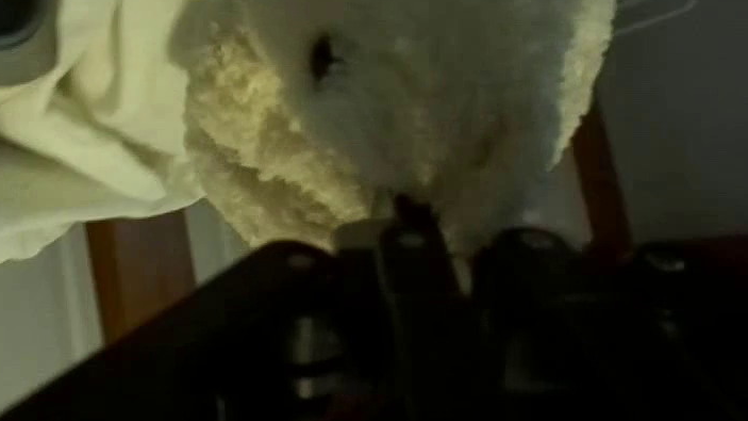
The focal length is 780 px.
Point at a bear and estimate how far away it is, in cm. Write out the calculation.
Position in the image: (447, 6)
Endpoints: (215, 32), (604, 52)
Apparent size = √((604 − 215)² + (52 − 32)²) = 390 px
Real size ≈ 8.0 cm
Depth = focal length × real size / apparent size = 780 × 8.0 / 390 = 16.0 cm
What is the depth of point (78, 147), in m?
0.276
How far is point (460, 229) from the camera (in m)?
0.138
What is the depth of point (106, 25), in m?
0.213
